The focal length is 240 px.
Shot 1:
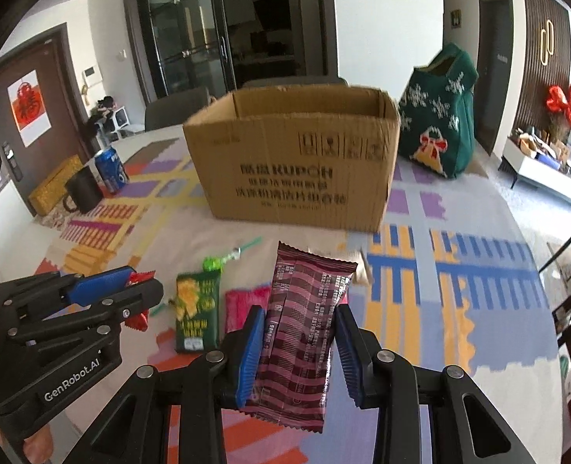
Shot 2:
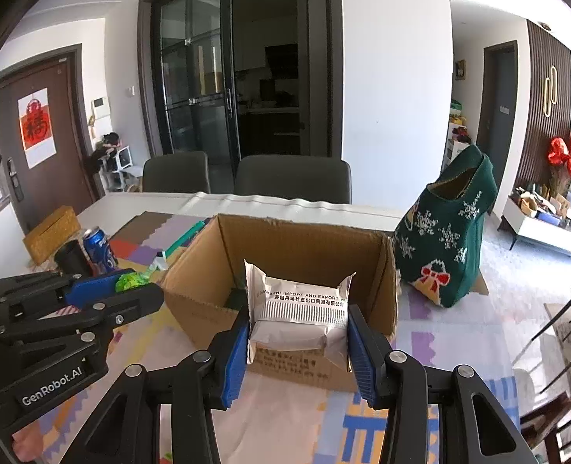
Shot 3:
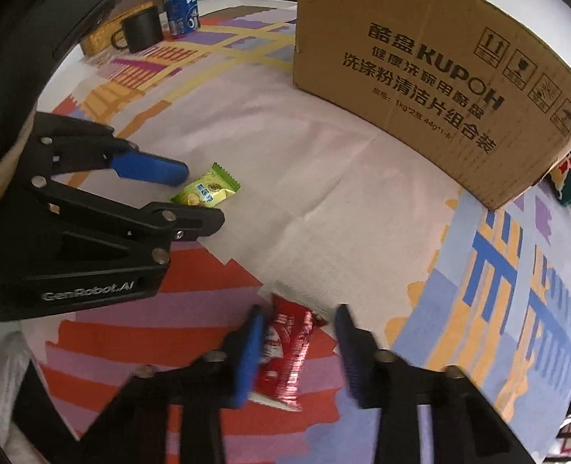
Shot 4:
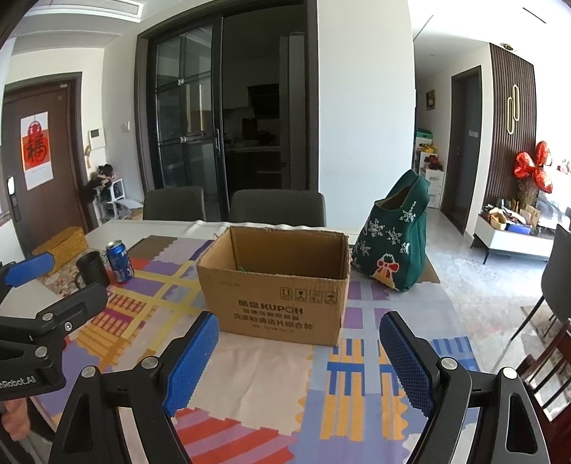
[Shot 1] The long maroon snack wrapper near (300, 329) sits 4.3in from the camera.
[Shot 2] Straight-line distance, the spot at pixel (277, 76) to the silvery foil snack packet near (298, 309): 150.1in.
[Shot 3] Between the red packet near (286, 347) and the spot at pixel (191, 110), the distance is 8.6in.
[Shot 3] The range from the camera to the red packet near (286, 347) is 4.2in.
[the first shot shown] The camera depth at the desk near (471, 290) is 8.2in.
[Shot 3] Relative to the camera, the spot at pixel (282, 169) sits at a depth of 6.5in.
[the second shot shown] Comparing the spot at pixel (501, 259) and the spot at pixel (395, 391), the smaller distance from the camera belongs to the spot at pixel (395, 391).
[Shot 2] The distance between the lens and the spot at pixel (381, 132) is 45.8in.
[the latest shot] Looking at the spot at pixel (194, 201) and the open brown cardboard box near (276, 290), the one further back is the spot at pixel (194, 201).
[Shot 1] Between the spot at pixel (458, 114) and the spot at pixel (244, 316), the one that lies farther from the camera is the spot at pixel (458, 114).
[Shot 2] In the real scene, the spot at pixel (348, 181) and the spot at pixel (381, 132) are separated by 28.4in, point to point.
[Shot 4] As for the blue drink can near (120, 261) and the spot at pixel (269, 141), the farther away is the spot at pixel (269, 141).
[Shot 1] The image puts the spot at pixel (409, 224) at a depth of 11.5in.
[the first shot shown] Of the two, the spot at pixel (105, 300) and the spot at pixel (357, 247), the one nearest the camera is the spot at pixel (105, 300).
